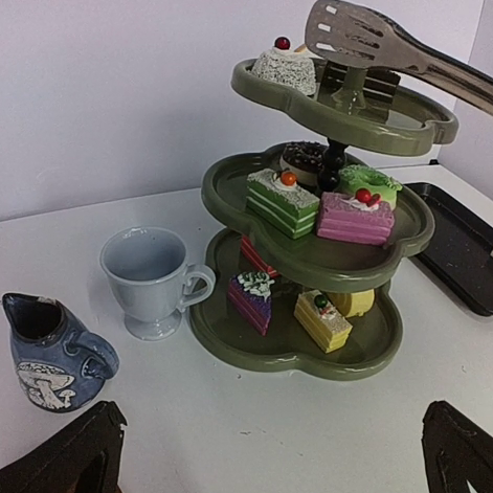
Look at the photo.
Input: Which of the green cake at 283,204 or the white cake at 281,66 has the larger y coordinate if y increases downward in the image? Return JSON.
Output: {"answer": "the green cake"}
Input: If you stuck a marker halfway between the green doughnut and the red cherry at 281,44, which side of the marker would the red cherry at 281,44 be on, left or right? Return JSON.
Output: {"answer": "left"}
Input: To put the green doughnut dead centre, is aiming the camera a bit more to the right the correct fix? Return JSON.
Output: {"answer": "yes"}
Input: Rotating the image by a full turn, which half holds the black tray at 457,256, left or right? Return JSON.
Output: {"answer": "right"}
